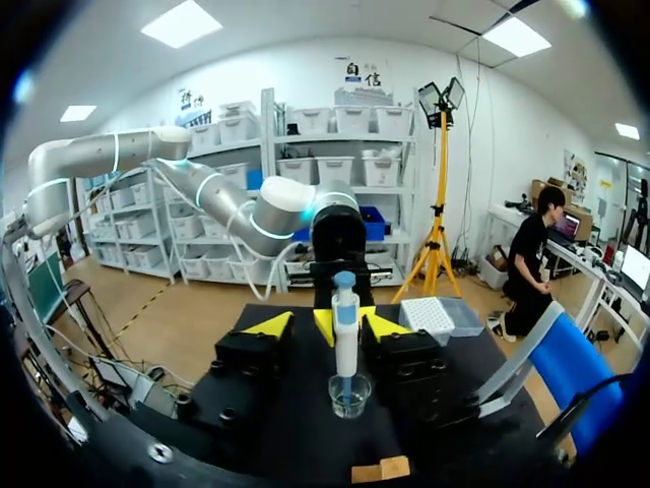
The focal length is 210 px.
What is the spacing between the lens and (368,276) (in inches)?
10.10

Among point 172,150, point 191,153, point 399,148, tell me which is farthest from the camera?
point 191,153

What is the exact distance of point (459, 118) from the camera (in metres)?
1.767

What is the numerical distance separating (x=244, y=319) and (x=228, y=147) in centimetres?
153.0

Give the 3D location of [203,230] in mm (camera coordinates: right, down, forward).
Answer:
(-1306, -77, 1959)

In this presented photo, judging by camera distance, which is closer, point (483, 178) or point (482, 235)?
point (483, 178)

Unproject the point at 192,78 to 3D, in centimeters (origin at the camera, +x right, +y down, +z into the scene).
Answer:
(-166.3, -193.0, 165.5)

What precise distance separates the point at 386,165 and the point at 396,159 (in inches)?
3.69

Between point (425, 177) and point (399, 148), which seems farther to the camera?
point (425, 177)

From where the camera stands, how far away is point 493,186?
78.57 inches

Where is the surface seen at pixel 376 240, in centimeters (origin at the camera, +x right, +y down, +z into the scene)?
(37.6, 2.2, 168.6)

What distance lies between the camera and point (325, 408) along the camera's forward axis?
0.299 meters

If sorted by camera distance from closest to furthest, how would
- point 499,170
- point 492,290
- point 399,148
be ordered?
point 399,148
point 492,290
point 499,170

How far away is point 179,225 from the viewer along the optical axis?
1.744 m

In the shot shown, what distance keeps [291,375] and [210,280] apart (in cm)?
195.5

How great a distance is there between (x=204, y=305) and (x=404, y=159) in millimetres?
2298

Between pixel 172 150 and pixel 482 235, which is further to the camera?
pixel 482 235

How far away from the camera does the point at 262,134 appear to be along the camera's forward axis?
148.4 cm

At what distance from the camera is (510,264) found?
121.6 centimetres

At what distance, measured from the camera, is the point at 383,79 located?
5.572ft

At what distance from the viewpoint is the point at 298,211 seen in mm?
403

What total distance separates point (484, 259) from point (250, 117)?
108.05 inches

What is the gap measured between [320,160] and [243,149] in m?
0.975
